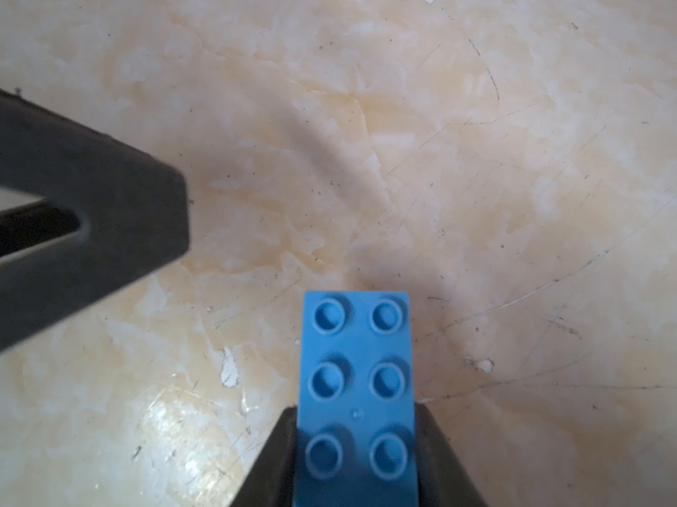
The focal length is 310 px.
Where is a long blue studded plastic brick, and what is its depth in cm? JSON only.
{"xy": [356, 497], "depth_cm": 7.5}
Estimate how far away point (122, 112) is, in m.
0.179
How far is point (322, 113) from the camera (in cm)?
18.2
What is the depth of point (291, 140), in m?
0.177
